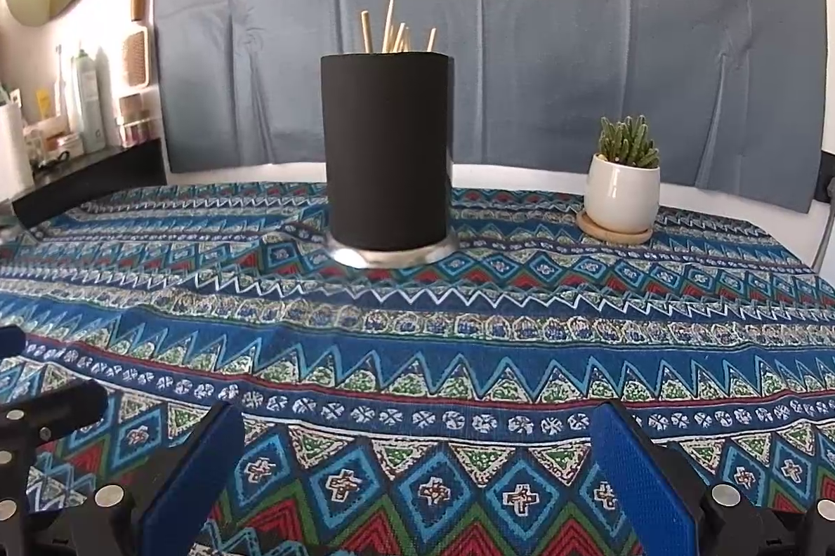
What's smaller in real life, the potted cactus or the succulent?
the succulent
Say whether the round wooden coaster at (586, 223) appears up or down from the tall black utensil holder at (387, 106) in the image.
down
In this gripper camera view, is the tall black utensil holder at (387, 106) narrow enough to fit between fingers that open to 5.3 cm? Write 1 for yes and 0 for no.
0
